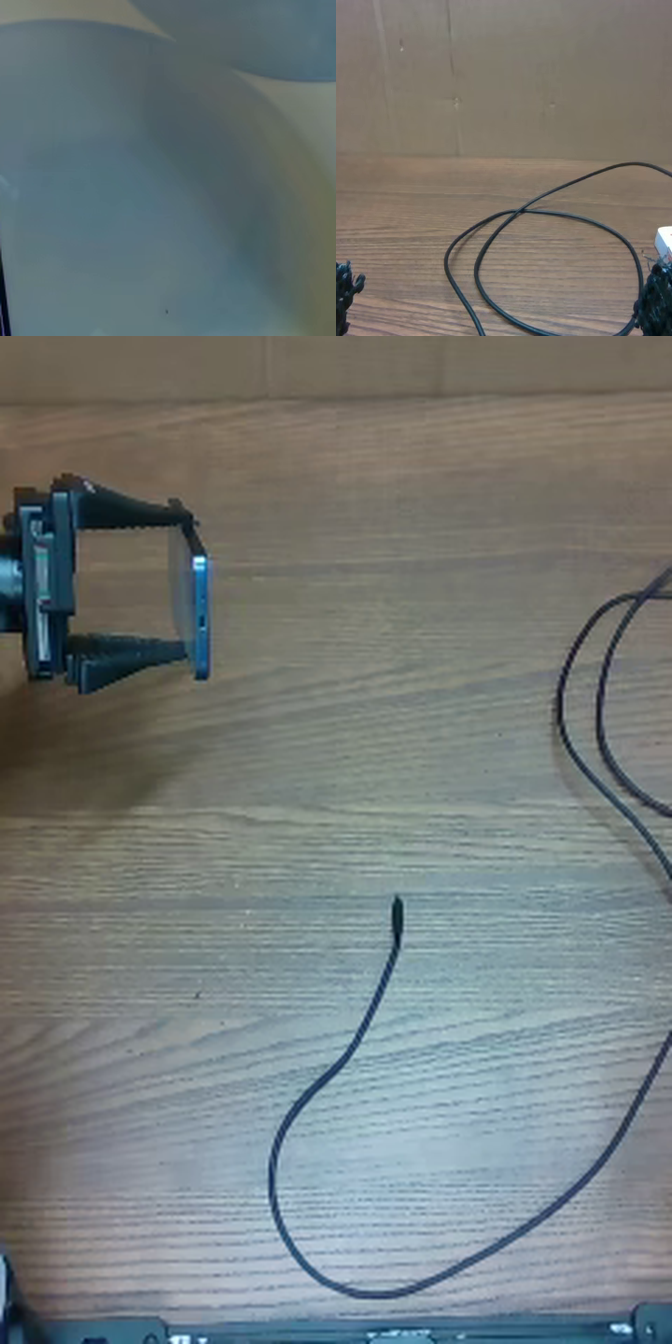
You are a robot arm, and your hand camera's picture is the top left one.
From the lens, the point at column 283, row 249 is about 8 cm away.
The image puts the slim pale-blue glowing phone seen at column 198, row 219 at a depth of 8 cm.
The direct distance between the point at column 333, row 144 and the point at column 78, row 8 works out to 4 cm.
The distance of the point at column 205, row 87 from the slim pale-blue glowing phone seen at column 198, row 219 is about 2 cm.
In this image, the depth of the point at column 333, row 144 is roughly 7 cm.
